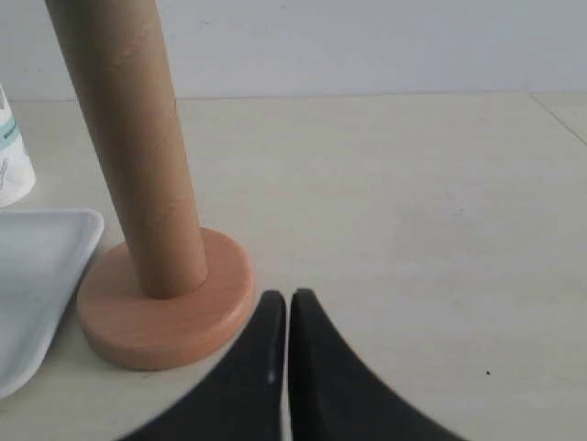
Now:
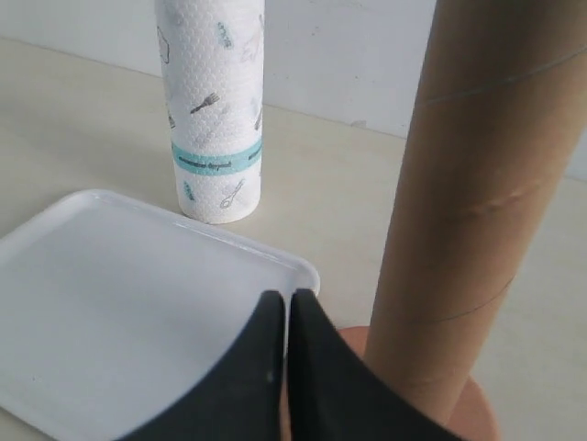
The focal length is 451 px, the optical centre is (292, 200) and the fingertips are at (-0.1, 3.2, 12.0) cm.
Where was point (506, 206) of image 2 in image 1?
[125, 63]
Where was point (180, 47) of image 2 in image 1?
out of view
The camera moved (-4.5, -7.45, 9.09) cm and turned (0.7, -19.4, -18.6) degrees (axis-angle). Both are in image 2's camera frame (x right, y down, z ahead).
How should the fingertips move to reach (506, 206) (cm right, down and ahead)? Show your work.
In image 1: (125, 63)
Lens distortion: small
Corrected for the turn = (125, 63) rotated by (-0.7, 19.4, 18.6) degrees = (330, 55)
Disparity in x = 330 - 506 = -176 px
Pixels from centre = 330 - 292 = 38 px
Depth = (focal length × move right - pixels from centre × move ahead) / disparity = (451 × (-4.5) - 38 × 9.09) / (-176) = (-2029.5 - 345.42) / (-176) = -2374.92 / (-176) = 13.5 cm
Right of the camera = (x - centre x) × depth / focal length = (506 - 292) × 13.5 / 451 = 6.4 cm
Down from the camera = (y - centre y) × depth / focal length = (206 - 200) × 13.5 / 451 = 0.2 cm
Offset = (right, down, depth) - fingertips = (6.4, 0.2, 13.5) - (-0.1, 3.2, 12.0) = (6.5, -3.0, 1.5) cm
Between the fingers? no
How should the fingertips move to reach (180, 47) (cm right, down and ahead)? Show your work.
In image 1: out of view, so can't triangulate
Depth ≈ 32.1 cm
Right of the camera = (x - centre x) × depth / focal length = (180 - 292) × 32.1 / 451 = -8.0 cm
Down from the camera = (y - centre y) × depth / focal length = (47 - 200) × 32.1 / 451 = -10.9 cm
Offset = (right, down, depth) - fingertips = (-8.0, -10.9, 32.1) - (-0.1, 3.2, 12.0) = (-7.9, -14.1, 20.1) cm
Between the fingers? no
